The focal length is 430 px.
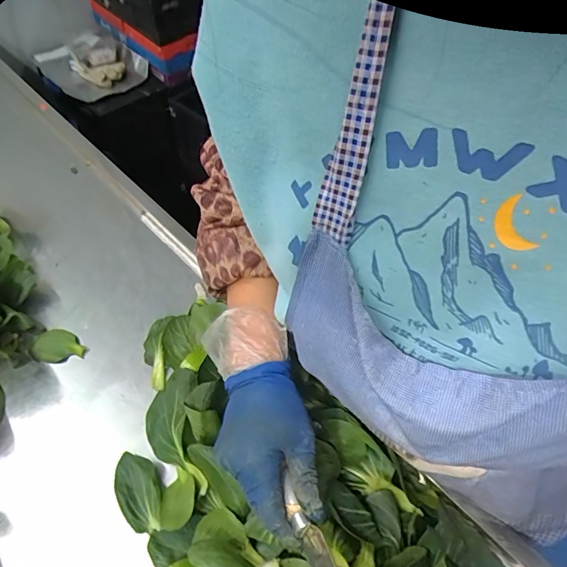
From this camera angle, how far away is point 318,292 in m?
0.281

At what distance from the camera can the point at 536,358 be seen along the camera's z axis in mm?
208

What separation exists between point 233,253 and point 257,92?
6.74 inches

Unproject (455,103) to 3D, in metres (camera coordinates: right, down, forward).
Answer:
(0.073, -0.077, 0.185)

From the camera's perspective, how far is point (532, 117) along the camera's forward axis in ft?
0.547

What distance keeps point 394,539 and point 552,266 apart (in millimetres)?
288

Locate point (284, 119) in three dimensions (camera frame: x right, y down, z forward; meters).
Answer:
(0.001, -0.092, 0.242)

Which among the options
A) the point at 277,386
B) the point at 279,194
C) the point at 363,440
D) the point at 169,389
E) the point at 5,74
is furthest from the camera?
the point at 5,74

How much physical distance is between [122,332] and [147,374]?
0.065 metres

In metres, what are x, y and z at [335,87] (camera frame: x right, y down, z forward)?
(0.026, -0.098, 0.217)

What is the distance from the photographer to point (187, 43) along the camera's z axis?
115.7 centimetres

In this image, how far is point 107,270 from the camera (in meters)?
0.571

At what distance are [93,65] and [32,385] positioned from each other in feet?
3.244

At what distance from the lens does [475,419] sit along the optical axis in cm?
22.0

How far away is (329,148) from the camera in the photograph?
0.233 metres

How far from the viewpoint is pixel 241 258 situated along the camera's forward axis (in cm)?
38.8

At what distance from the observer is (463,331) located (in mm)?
223

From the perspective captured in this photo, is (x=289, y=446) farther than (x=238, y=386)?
No

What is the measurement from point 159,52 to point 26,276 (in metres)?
0.800

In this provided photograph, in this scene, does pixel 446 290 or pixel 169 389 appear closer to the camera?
pixel 446 290

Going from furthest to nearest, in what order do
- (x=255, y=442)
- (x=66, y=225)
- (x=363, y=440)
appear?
(x=66, y=225), (x=363, y=440), (x=255, y=442)

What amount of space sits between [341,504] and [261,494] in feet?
0.289
